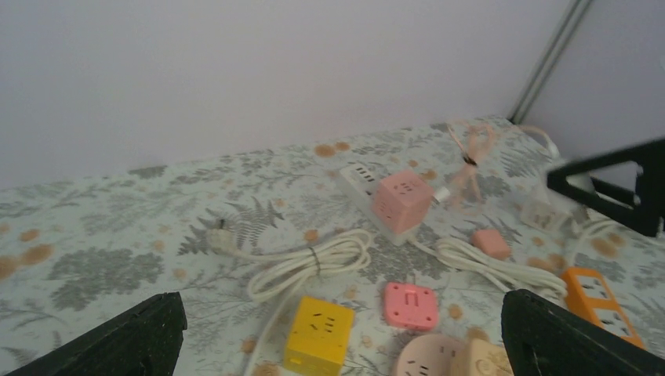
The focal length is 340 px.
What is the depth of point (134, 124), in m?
0.506
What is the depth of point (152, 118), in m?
0.512
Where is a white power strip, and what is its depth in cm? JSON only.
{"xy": [356, 180], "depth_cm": 56.2}
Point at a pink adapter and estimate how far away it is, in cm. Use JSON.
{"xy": [409, 299], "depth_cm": 42.9}
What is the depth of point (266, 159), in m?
0.618
